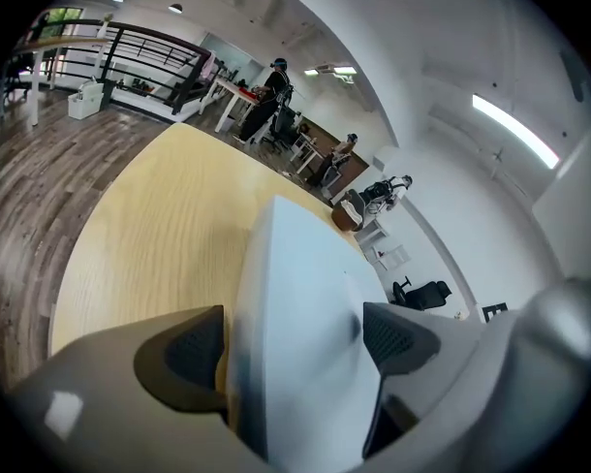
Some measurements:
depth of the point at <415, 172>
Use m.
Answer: around 2.480 m
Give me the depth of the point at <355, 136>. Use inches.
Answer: around 115.9 in
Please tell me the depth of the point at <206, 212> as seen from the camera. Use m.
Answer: around 0.160 m
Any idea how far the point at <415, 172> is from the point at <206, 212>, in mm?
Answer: around 3807 mm
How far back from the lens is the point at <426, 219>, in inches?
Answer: around 88.9 in
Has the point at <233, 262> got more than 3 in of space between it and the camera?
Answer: yep
